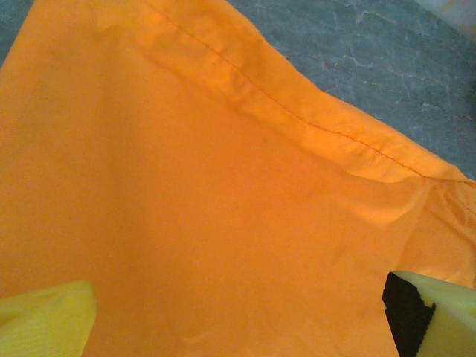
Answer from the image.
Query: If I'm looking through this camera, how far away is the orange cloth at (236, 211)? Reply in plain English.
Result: The distance from the camera to the orange cloth at (236, 211) is 0.237 m.
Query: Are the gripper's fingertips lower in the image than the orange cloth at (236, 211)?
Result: Yes.
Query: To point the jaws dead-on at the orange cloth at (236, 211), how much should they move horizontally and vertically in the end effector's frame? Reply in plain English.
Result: The in-plane displacement from the gripper axis to the orange cloth at (236, 211) amounts to 0.001 m to the left and 0.055 m down.
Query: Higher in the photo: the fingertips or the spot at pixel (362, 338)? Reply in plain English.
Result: The fingertips are higher in the photo.
